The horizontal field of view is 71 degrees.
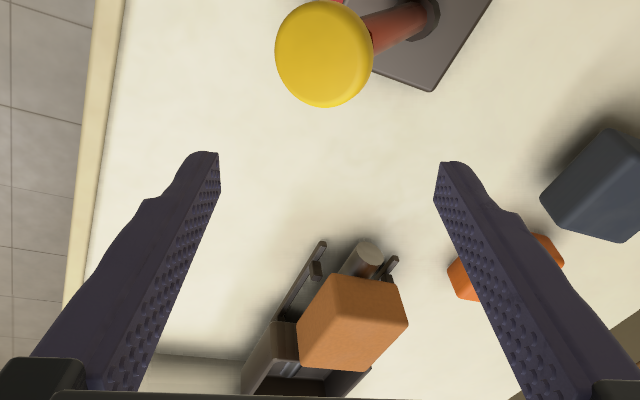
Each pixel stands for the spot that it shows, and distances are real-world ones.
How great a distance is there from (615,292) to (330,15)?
0.724 metres

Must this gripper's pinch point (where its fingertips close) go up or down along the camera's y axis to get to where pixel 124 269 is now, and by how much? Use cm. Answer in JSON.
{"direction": "down", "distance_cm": 2.4}

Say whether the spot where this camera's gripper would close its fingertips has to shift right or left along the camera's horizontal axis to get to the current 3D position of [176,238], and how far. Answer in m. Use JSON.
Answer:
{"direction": "left", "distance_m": 0.040}

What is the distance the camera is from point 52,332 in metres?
0.083

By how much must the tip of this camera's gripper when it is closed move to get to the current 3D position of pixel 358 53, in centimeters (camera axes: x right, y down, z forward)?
(1.2, -5.0, 1.2)

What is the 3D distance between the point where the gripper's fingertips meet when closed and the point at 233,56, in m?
0.232

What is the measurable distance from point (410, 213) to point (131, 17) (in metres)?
0.339

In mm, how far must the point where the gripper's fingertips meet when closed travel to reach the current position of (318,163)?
280

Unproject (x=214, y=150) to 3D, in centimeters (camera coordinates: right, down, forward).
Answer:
(-9.9, -4.6, 42.0)

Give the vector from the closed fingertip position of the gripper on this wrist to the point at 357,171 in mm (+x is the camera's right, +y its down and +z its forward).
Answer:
(35, -21, 292)

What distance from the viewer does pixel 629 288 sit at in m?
0.693

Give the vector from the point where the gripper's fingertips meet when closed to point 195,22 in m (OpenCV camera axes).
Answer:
(-0.098, -0.126, 0.170)

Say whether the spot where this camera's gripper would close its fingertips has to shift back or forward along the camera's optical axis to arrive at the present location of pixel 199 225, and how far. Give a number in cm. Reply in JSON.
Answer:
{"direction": "back", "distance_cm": 3.1}

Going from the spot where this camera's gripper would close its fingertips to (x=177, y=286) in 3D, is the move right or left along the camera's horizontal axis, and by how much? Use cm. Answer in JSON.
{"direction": "left", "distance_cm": 4.0}

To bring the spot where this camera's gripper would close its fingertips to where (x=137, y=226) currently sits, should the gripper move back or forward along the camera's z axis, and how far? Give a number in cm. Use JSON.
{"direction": "back", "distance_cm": 5.3}

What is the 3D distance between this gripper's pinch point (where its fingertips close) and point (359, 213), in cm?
33.8

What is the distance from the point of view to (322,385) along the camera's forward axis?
687 mm

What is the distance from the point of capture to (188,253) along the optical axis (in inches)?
4.97

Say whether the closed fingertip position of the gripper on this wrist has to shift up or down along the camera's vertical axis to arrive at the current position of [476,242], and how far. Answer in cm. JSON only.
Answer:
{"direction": "down", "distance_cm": 2.1}

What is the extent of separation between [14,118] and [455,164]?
1.533 meters
